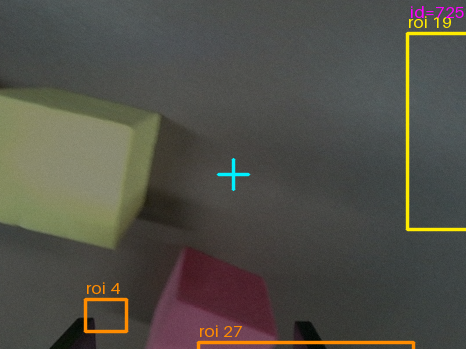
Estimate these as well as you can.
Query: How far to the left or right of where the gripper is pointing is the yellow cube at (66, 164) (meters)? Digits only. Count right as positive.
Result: -0.055
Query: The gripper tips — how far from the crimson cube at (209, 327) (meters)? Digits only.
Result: 0.017
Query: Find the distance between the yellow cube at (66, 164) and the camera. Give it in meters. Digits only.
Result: 0.147
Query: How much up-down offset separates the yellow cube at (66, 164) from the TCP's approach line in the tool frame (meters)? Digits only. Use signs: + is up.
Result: 0.084
